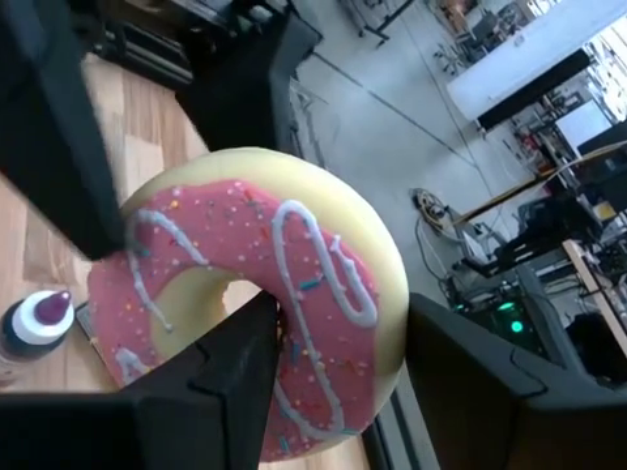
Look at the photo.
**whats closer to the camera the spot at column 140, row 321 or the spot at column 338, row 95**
the spot at column 140, row 321

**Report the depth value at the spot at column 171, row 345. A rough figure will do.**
106 millimetres

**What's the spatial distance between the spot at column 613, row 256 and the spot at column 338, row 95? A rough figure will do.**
2405 millimetres

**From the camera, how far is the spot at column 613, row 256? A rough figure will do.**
3117 millimetres

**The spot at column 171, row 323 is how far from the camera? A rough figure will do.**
104 millimetres

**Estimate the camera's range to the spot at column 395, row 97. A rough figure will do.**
4599 millimetres

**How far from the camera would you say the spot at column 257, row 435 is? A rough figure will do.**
83 millimetres

